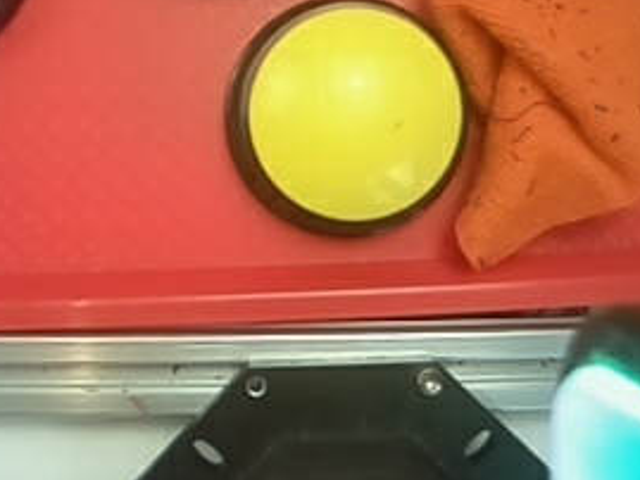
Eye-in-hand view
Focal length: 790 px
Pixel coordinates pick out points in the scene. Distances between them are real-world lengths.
Query: Judging from the image, how far is the spot at (410, 288) from the spot at (174, 338)? A rough figure will do. Reply in plain English.
Result: From the spot at (410, 288) to the spot at (174, 338) it is 9 centimetres.
Query: Give a pixel on the orange cloth, and its distance along the optical axis in centimeters.
Result: (576, 96), 25 centimetres
Query: Determine whether the yellow button located at (350, 115) is located at a distance greater than 30 centimetres from the camera. Return a boolean.
Result: false
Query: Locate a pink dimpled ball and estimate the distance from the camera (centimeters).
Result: I don't see a pink dimpled ball.
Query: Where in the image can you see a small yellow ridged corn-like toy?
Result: There isn't a small yellow ridged corn-like toy in this view.
Query: Not the pixel distance, the real one: how far is the spot at (320, 112) from the spot at (53, 262)? A rough figure will do. Reply in plain English.
Result: The vector from the spot at (320, 112) to the spot at (53, 262) has a length of 11 centimetres.
Query: Where in the image do you see a red tray, and how far from the camera (in centimeters)?
Result: (27, 215), 29 centimetres
